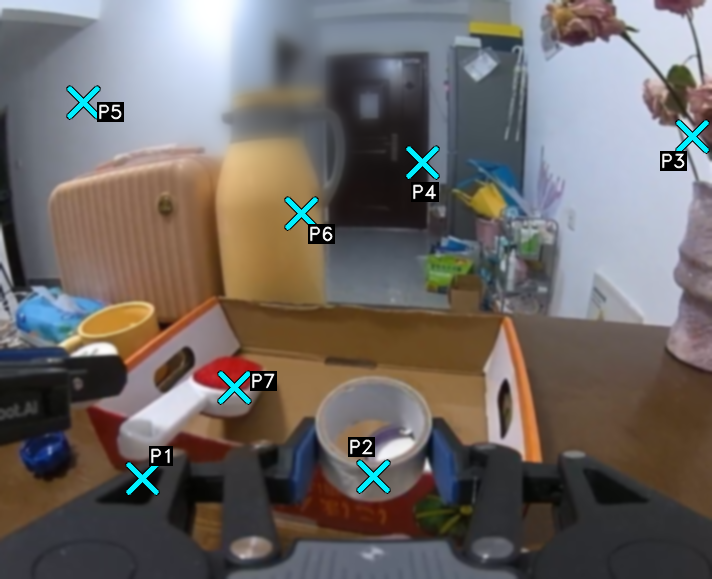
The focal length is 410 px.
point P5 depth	2654 millimeters
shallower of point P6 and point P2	point P2
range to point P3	669 millimeters
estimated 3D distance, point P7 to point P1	233 millimeters
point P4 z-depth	4325 millimeters
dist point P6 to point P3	908 millimeters
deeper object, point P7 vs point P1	point P7
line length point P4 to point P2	4510 millimeters
